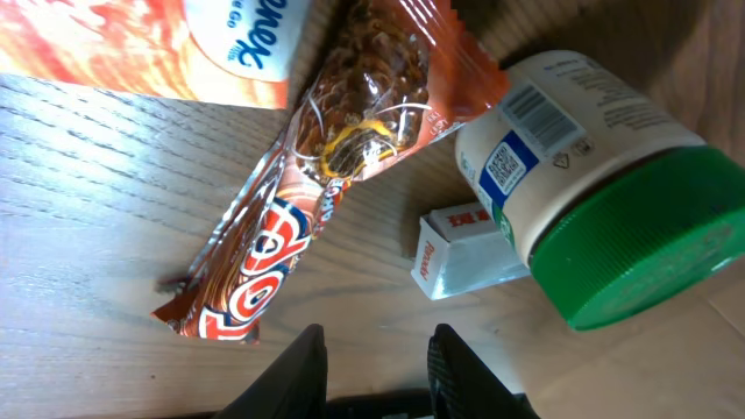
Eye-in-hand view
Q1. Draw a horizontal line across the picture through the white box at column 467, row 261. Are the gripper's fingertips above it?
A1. no

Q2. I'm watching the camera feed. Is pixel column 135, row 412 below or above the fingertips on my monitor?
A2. below

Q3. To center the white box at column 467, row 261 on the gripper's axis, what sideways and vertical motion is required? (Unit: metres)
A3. right by 0.049 m / down by 0.039 m

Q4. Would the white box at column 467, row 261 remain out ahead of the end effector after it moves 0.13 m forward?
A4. no

